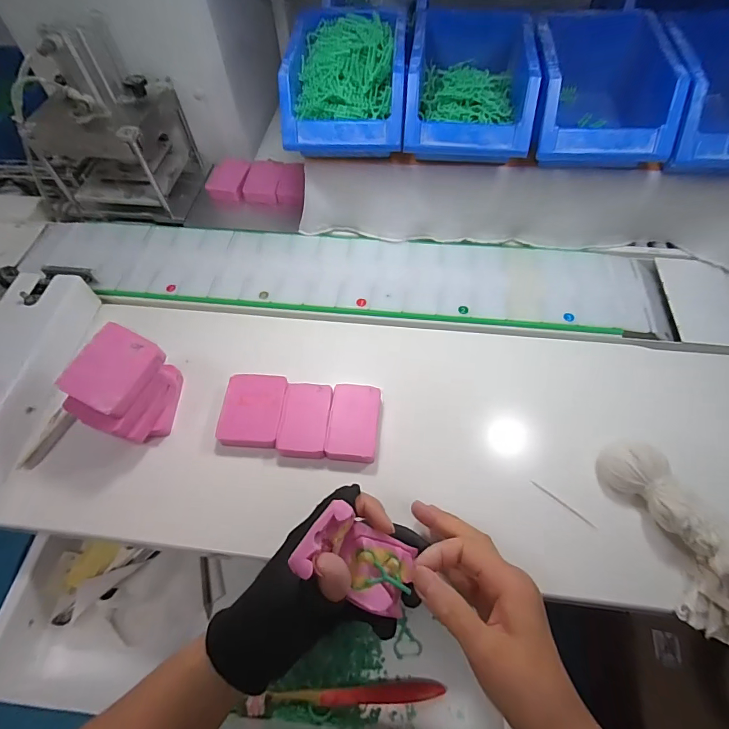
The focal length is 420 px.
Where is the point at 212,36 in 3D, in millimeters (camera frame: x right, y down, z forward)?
(-192, -413, 537)

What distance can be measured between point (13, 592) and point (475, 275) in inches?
22.11

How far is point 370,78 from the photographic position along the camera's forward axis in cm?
43.1

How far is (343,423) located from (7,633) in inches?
13.71

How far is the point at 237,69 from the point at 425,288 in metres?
0.424

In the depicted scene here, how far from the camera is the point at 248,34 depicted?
61.4 centimetres

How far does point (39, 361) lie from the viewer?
41.6cm

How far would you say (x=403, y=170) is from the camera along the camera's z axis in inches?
18.51

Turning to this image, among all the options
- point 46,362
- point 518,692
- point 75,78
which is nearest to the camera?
point 518,692

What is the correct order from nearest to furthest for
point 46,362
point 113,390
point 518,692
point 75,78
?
point 518,692
point 113,390
point 46,362
point 75,78

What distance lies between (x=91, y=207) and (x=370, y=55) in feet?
1.371

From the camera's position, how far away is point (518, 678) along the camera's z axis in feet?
0.729

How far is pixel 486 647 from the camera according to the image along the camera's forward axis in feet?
0.754

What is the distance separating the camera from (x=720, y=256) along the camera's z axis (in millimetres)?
498

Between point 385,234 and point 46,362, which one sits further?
point 385,234

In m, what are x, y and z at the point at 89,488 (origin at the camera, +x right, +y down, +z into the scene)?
(-0.253, 0.114, 0.380)

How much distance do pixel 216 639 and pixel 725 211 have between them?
0.643 metres

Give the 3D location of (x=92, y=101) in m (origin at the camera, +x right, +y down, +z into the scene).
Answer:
(-0.322, -0.311, 0.503)

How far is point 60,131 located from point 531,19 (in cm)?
54.4

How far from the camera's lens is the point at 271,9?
2.122 ft

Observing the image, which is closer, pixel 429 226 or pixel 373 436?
pixel 373 436

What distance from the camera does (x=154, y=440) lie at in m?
0.403

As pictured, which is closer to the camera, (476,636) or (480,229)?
(476,636)
